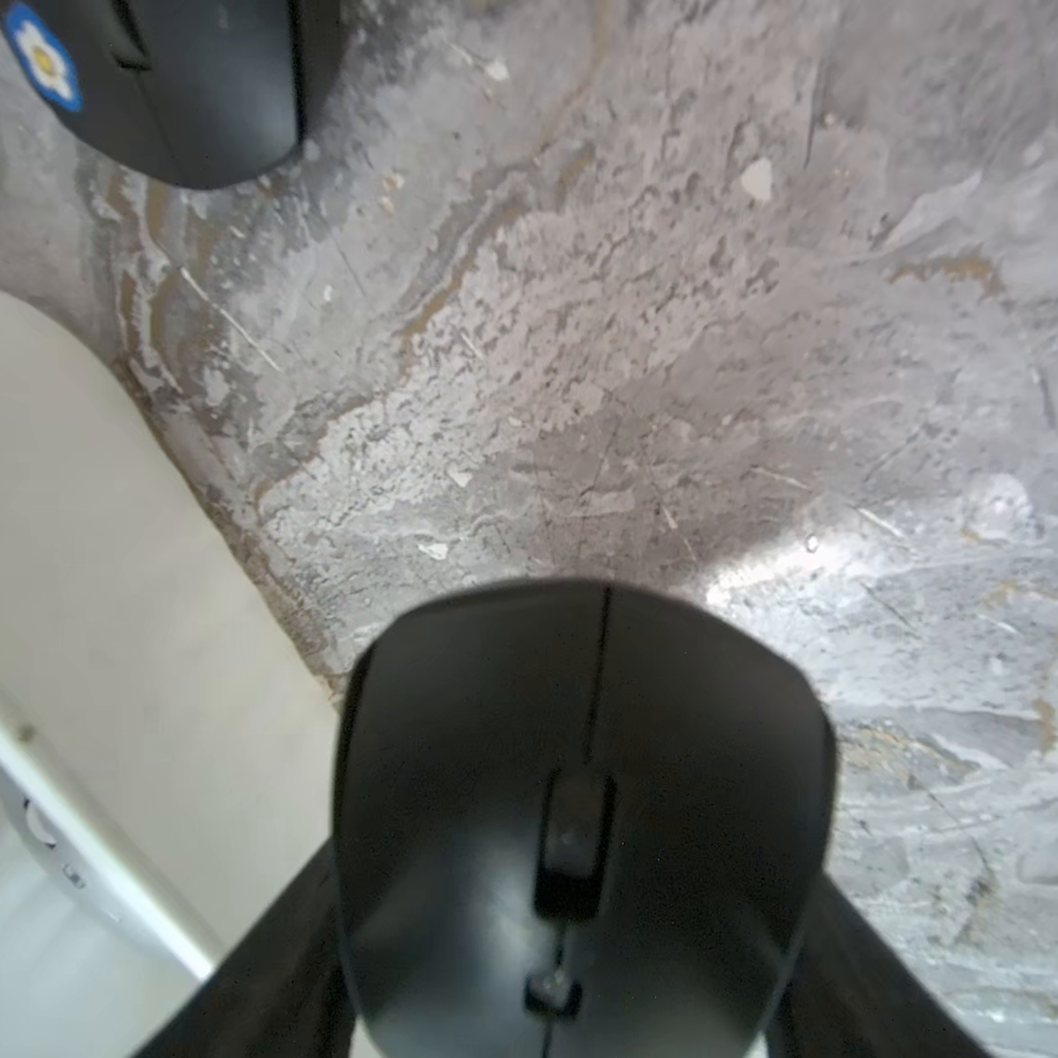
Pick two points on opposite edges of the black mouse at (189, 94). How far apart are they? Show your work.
Real size ≈ 4.9 cm
Edges: (39, 94), (327, 94)
Apparent size = 327 − 39 = 288 px
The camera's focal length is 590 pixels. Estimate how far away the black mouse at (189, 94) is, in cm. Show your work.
Distance = focal length × real size / apparent size = 590 × 4.9 / 288 = 10.0 cm
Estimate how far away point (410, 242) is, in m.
0.113
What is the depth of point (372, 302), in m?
0.119
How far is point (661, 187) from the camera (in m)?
0.101
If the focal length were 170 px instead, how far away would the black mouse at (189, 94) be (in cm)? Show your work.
Distance = focal length × real size / apparent size = 170 × 4.9 / 288 = 2.9 cm
